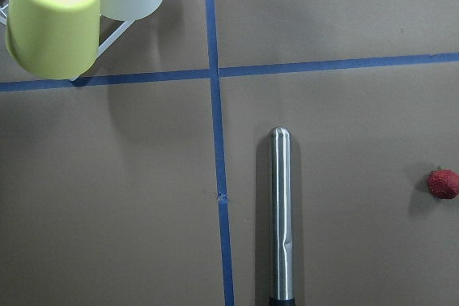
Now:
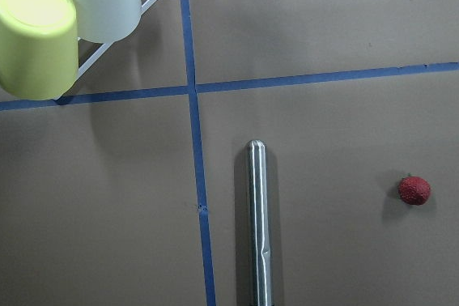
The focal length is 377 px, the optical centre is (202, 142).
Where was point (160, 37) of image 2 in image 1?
[182, 18]
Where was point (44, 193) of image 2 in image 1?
[59, 177]
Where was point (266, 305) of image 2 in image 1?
[286, 298]
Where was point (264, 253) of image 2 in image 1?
[285, 245]
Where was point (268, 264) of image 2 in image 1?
[289, 256]
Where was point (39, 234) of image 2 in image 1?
[53, 219]
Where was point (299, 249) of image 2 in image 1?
[322, 242]
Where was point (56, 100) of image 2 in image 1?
[72, 81]
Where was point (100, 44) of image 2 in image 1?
[121, 22]
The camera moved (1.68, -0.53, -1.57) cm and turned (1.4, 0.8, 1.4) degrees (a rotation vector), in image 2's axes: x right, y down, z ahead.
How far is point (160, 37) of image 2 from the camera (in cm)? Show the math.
In image 1: (182, 18)
Lens distortion: small
With the camera's turn undone = (182, 18) rotated by (-1.4, -0.8, -1.4) degrees = (174, 29)
Shift in x = 174 - 160 = 14 px
Pixels from centre = 174 - 202 = -28 px
Depth = (focal length * move right - pixels from centre * move ahead) / shift = (377 * 1.68 - (-28) * (-1.57)) / 14 = (633.36 - 43.96) / 14 = 589.4 / 14 = 42.1 cm
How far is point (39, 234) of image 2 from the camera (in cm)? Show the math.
In image 1: (53, 219)
Lens distortion: small
With the camera's turn undone = (53, 219) rotated by (-1.4, -0.8, -1.4) degrees = (48, 233)
Shift in x = 48 - 39 = 9 px, too small to triangulate
Depth by eye: about 41.2 cm
